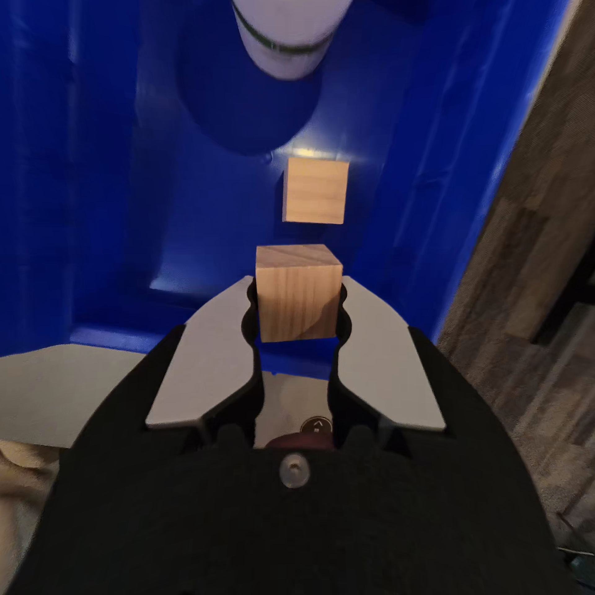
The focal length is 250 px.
Looking through the camera, the wooden cube seen at (297, 299) is about 0.115 m away.
Going straight from the wooden cube seen at (297, 299) to the blue bin seen at (96, 193) covers 0.145 m.
Of the blue bin seen at (96, 193) and the point at (363, 135), the one sitting further away is the point at (363, 135).
The distance from the camera to the point at (39, 99) is 0.112 m.
